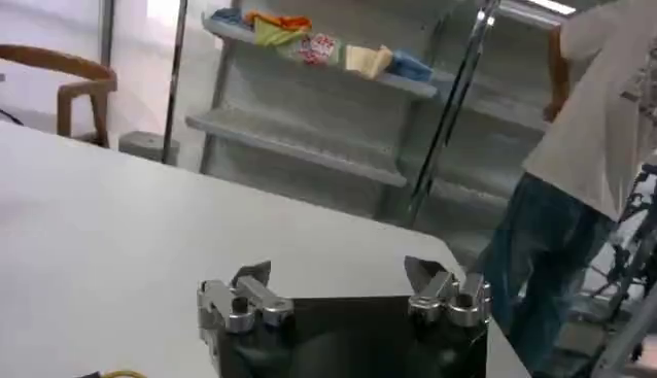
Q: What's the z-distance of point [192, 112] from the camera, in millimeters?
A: Roughly 1389 mm.
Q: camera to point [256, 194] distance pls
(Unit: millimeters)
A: Roughly 649 mm.
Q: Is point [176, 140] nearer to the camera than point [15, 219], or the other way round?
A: Point [15, 219].
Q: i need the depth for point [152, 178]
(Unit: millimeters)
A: Roughly 589 mm.
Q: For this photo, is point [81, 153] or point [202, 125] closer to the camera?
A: Point [81, 153].
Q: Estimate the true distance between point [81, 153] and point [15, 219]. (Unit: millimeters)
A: Roughly 245 mm.
